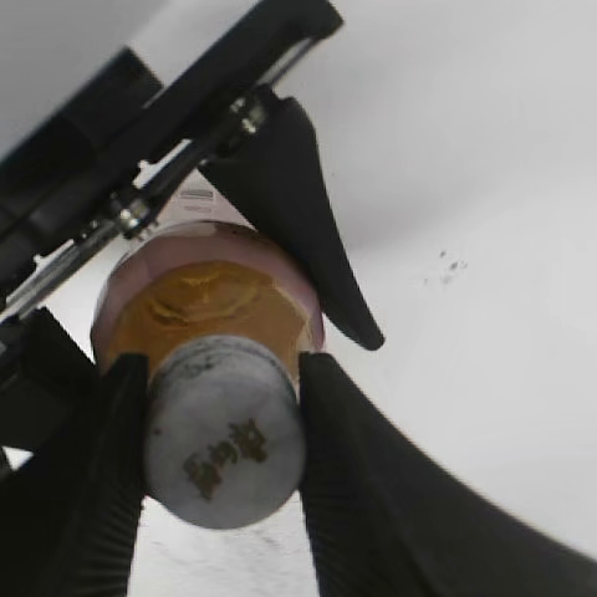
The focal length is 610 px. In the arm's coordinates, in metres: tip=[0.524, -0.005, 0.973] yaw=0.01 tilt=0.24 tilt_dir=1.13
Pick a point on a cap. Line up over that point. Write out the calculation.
Cap: at (225, 433)
Where the gripper would land: (225, 403)
Error right in the image ≈ -0.003 m
Error up in the image ≈ 0.004 m
Image right, in the arm's axes = (cos(yaw), sin(yaw)) = (cos(0.01), sin(0.01)) = (1.000, 0.010)
Image up, in the arm's axes = (-sin(yaw), cos(yaw)) = (-0.010, 1.000)
Move = error right × image right + error up × image up = -0.003 × (1.000, 0.010) + 0.004 × (-0.010, 1.000) = (-0.003, 0.004) m
New position = tip + move = (0.524, -0.005) + (-0.003, 0.004) = (0.521, -0.001) m
Distance to move = √((-0.003)² + 0.004²) = 0.005 m
Lined up already (within 0.02 m)? 0.005 < 0.02, so yes
